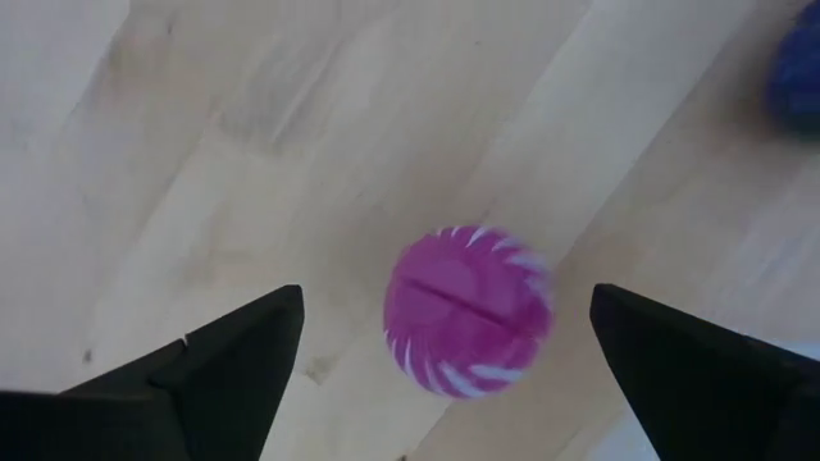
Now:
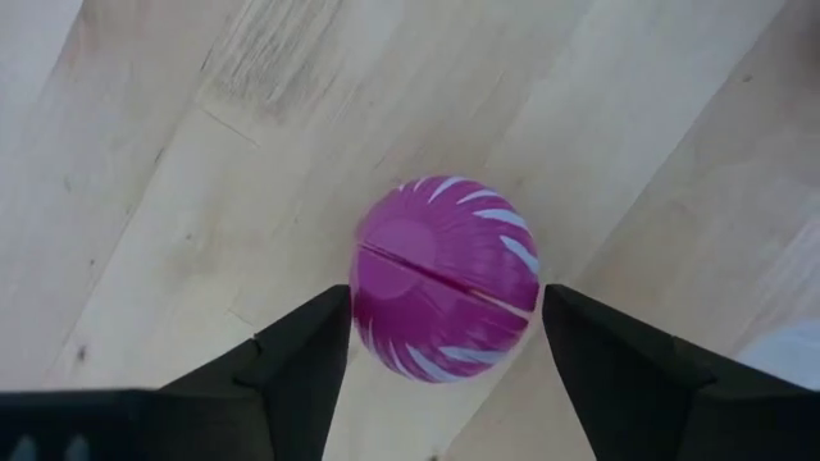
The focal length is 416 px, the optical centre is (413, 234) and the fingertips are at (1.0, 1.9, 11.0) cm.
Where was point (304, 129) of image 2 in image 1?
[300, 160]
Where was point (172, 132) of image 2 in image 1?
[182, 161]
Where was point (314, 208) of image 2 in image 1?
[306, 226]
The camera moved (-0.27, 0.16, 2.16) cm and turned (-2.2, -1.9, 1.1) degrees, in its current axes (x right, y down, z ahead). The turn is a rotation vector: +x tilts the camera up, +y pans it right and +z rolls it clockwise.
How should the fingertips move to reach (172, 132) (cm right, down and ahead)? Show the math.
Match in image 1: (182, 161)
Lens distortion: small
Without the rotation = (182, 161) rotated by (2.2, 1.9, -1.1) degrees = (197, 150)
Shift in x = 197 - 172 = 25 px
Pixels from centre = 197 - 413 = -216 px
Depth = (focal length * move right - pixels from centre * move ahead) / shift = (416 * (-0.27) - (-216) * 2.16) / 25 = (-112.32 - (-466.56)) / 25 = 354.24 / 25 = 14.2 cm
Right of the camera = (x - centre x) * depth / focal length = (172 - 413) * 14.2 / 416 = -8.2 cm
Down from the camera = (y - centre y) * depth / focal length = (132 - 234) * 14.2 / 416 = -3.5 cm
Offset = (right, down, depth) - fingertips = (-8.2, -3.5, 14.2) - (1.0, 1.9, 11.0) = (-9.2, -5.4, 3.2) cm
Is that point where the fingertips would close? no
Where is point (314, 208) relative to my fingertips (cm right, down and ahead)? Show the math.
Match in image 1: (306, 226)
Lens distortion: small
Without the rotation = (306, 226) rotated by (2.2, 1.9, -1.1) degrees = (320, 212)
Shift in x = 320 - 314 = 6 px, too small to triangulate
Depth ~ 13.9 cm
Right of the camera = (x - centre x) * depth / focal length = (314 - 413) * 13.9 / 416 = -3.3 cm
Down from the camera = (y - centre y) * depth / focal length = (208 - 234) * 13.9 / 416 = -0.9 cm
Offset = (right, down, depth) - fingertips = (-3.3, -0.9, 13.9) - (1.0, 1.9, 11.0) = (-4.3, -2.8, 2.9) cm
Is that point where the fingertips would close? no
